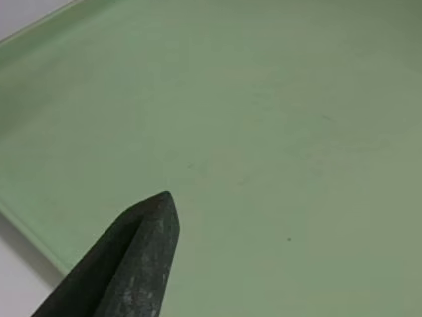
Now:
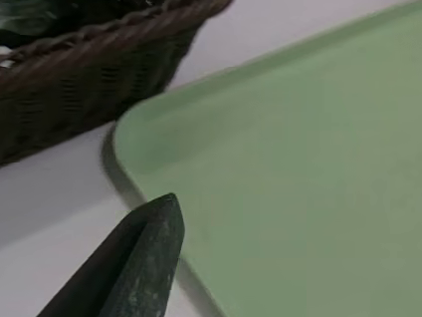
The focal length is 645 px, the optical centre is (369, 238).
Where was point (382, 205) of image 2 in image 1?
[258, 142]
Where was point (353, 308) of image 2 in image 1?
[240, 263]
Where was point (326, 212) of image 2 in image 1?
[195, 161]
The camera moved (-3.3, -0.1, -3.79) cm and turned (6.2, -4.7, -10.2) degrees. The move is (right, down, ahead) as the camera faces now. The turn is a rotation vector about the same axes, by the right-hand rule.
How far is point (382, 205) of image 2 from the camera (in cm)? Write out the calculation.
Match in image 1: (258, 142)
Lens distortion: small
Without the rotation = (258, 142) rotated by (-6.2, 4.7, 10.2) degrees = (325, 200)
Shift in x = 325 − 382 = -57 px
Pixels from centre = 325 − 369 = -44 px
Depth = (focal length × move right − pixels from centre × move ahead) ÷ shift = (645 × (-3.3) − (-44) × (-3.79)) ÷ (-57) = (-2128.5 − 166.76) ÷ (-57) = -2295.26 ÷ (-57) = 40.3 cm
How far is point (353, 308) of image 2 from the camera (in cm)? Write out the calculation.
Match in image 1: (240, 263)
Lens distortion: small
Without the rotation = (240, 263) rotated by (-6.2, 4.7, 10.2) degrees = (285, 314)
Shift in x = 285 − 353 = -68 px
Pixels from centre = 285 − 369 = -84 px
Depth = (focal length × move right − pixels from centre × move ahead) ÷ shift = (645 × (-3.3) − (-84) × (-3.79)) ÷ (-68) = (-2128.5 − 318.36) ÷ (-68) = -2446.86 ÷ (-68) = 36.0 cm
